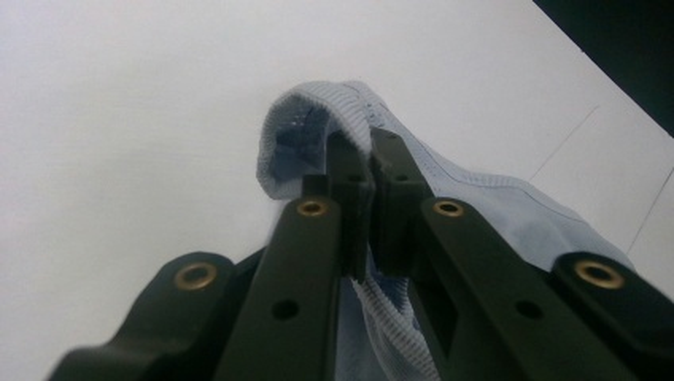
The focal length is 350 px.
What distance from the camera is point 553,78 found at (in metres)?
0.333

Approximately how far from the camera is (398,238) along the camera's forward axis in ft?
0.292

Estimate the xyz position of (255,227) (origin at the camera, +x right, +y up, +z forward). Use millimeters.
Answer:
(-44, -20, 184)

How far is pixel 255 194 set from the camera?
0.628 feet

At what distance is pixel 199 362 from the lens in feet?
0.173

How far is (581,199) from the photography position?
10.89 inches

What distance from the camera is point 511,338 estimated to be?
0.158 ft

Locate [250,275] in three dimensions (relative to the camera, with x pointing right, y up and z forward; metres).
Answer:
(-0.019, -0.018, 0.074)

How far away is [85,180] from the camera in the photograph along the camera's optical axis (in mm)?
166

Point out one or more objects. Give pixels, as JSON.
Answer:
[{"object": "cloth", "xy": [334, 111]}]

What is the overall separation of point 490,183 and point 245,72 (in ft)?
0.603

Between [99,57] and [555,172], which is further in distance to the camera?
[555,172]

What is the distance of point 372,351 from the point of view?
0.173 metres

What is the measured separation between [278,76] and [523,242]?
0.198 meters

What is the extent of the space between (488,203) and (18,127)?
0.268 meters

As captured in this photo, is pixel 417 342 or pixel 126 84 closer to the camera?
pixel 417 342

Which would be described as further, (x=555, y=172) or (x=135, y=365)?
(x=555, y=172)

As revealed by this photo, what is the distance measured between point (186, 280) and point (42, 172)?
15.0 centimetres
